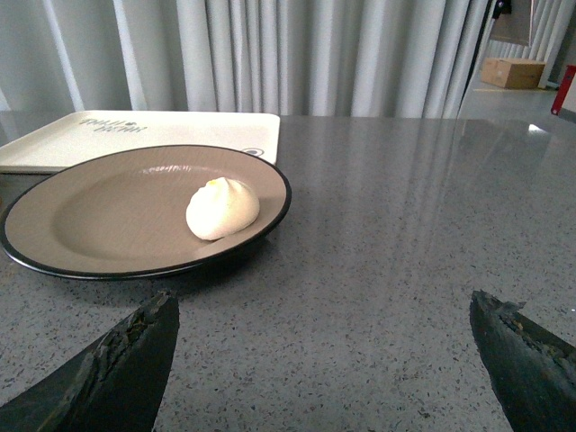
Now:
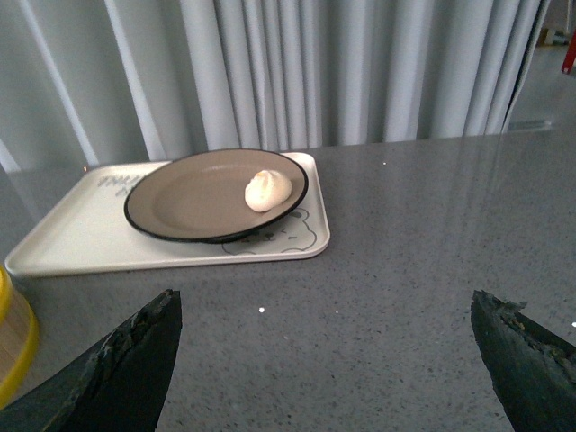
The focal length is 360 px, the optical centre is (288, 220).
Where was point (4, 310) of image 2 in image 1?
out of view
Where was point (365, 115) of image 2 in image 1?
[333, 88]
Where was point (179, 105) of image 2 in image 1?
[164, 63]
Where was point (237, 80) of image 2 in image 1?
[217, 41]
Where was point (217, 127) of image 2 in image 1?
[197, 85]
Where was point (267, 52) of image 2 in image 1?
[246, 18]
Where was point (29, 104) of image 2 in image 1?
[26, 48]
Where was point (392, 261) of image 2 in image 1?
[327, 186]
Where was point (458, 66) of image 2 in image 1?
[418, 49]
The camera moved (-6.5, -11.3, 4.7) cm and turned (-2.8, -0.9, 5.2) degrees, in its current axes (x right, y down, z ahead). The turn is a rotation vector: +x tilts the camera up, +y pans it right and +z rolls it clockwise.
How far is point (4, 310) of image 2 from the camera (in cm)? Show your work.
In image 1: out of view, so can't triangulate
Depth by eye ≈ 28.9 cm
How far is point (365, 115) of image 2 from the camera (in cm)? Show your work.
In image 1: (333, 88)
Lens distortion: small
Without the rotation = (333, 88) rotated by (2.8, 0.9, -5.2) degrees = (326, 64)
Shift in y = 64 - 115 = -51 px
Pixels from centre = 64 - 220 = -156 px
Depth = (focal length × move down - pixels from centre × move ahead) / shift = (360 × (-11.3) - (-156) × 4.7) / (-51) = (-4068 - (-733.2)) / (-51) = -3334.8 / (-51) = 65.4 cm
